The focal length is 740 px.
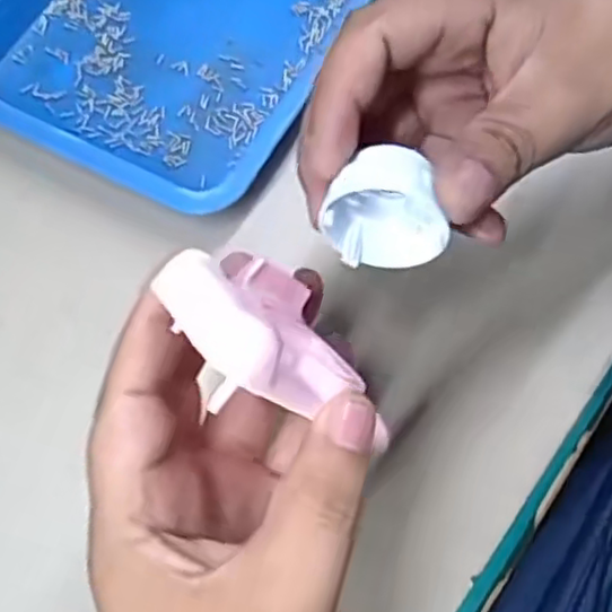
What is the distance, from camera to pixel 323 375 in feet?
0.67

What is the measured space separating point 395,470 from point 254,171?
147mm

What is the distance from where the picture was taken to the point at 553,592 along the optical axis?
0.40 meters

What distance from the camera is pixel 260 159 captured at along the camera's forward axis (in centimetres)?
33.0

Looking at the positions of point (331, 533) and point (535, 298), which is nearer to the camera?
point (331, 533)

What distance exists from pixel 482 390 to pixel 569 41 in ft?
0.58

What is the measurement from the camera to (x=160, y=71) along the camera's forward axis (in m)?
0.37

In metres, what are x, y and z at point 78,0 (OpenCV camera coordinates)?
(-0.118, -0.163, 0.393)

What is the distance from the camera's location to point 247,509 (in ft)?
0.77

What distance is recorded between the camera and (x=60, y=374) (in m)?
0.34

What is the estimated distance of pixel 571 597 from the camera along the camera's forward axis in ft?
1.30

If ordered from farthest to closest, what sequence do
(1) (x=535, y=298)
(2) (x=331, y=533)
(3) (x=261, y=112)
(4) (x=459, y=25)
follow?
(3) (x=261, y=112) → (1) (x=535, y=298) → (4) (x=459, y=25) → (2) (x=331, y=533)

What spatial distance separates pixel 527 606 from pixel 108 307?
0.872ft

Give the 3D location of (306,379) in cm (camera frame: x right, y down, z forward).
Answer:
(0.1, 1.8, 20.0)

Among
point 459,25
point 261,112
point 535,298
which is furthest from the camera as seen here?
point 261,112

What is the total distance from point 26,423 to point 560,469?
22.5cm

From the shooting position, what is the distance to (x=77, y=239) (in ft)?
1.17

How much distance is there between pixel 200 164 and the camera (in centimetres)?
35.6

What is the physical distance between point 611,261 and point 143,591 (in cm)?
23.4

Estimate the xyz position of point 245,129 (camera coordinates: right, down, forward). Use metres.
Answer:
(-0.028, -0.087, 0.358)

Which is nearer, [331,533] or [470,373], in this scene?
[331,533]

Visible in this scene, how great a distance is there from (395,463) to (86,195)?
0.19 meters

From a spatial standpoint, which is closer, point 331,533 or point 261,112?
point 331,533
